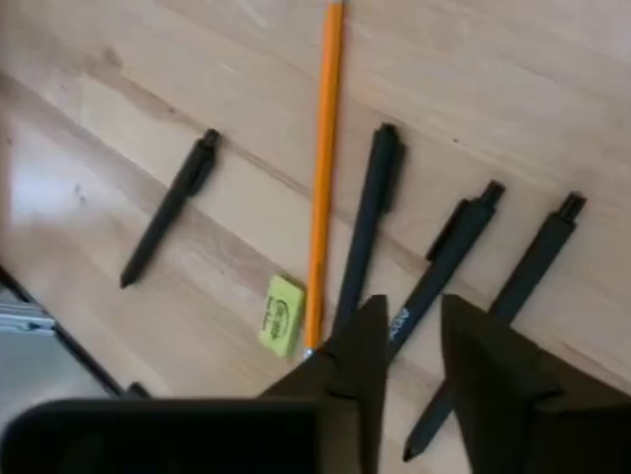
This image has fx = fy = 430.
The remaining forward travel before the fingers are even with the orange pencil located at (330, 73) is 94 mm.
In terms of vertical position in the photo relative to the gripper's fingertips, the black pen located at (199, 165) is further up.
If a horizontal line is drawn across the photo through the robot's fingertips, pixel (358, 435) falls below it.
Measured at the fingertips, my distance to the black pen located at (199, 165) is 165 mm.
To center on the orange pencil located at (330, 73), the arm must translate left.
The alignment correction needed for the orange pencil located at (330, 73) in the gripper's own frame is 27 mm to the left and 58 mm up.
